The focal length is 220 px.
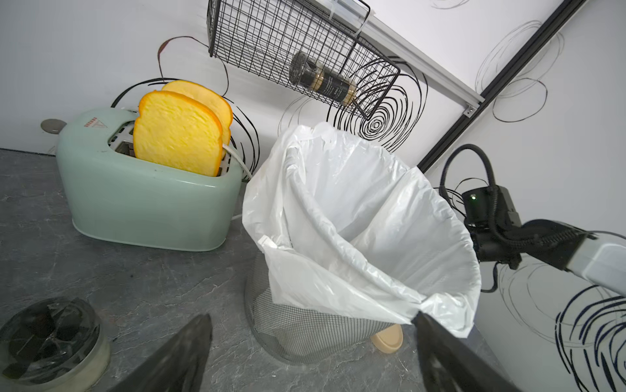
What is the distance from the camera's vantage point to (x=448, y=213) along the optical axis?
0.321 m

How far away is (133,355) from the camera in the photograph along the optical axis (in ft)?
0.935

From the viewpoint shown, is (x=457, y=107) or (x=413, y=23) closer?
(x=413, y=23)

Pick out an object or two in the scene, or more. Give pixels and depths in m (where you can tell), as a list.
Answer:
- white liner [356, 211]: 0.416 m
- small clear bottle [51, 339]

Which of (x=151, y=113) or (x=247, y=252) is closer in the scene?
(x=151, y=113)

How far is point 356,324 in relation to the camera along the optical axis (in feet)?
0.786

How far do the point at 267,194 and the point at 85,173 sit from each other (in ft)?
0.788

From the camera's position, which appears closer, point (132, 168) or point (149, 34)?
point (132, 168)

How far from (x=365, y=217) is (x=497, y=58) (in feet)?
1.993

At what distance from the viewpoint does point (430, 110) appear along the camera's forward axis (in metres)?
0.671

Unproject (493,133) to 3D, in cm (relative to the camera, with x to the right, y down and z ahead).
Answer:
(56.4, -18.7, 67.2)

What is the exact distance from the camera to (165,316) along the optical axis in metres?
0.326

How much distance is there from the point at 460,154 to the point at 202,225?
32.07 inches

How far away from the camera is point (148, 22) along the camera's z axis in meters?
0.354

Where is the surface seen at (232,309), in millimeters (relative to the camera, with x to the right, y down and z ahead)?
(-133, 177, 374)

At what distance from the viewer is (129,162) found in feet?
0.908

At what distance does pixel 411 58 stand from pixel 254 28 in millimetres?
350

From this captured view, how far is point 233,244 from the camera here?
0.456 meters
